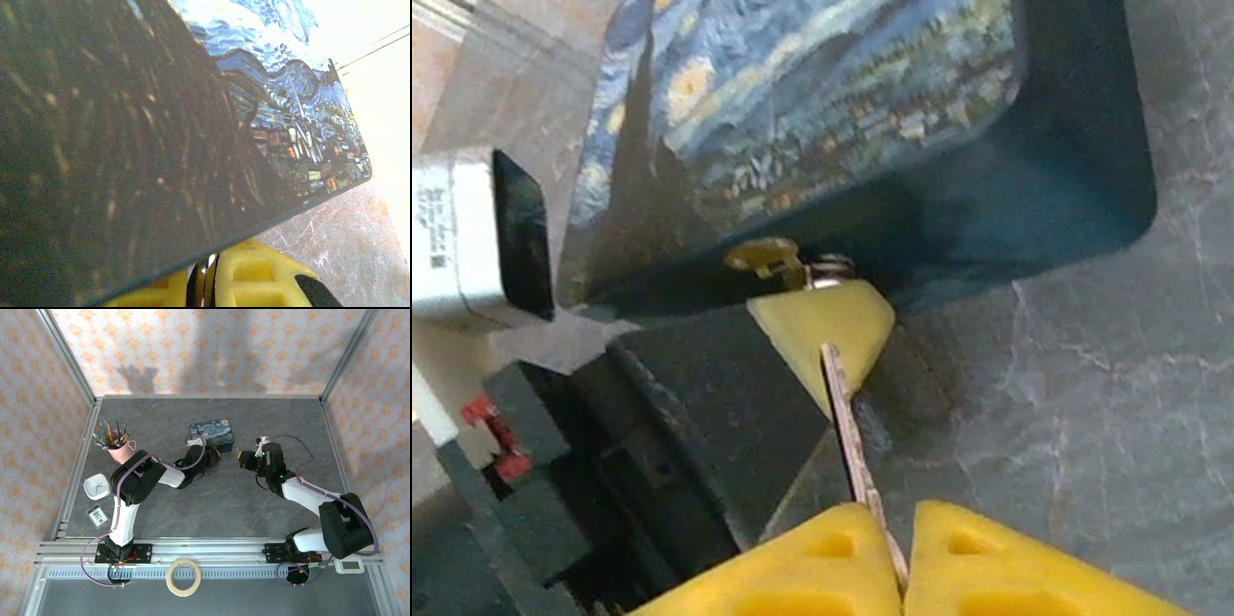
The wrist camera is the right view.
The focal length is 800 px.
How far is the point at <580, 100> beyond the point at <1119, 314> as seen from the camera?
29.4 centimetres
Estimate depth: the padlock near <829, 268>.
21.3 centimetres
Judge whether the point at <1185, 27> lies more than 10 centimetres away from the camera.
Yes
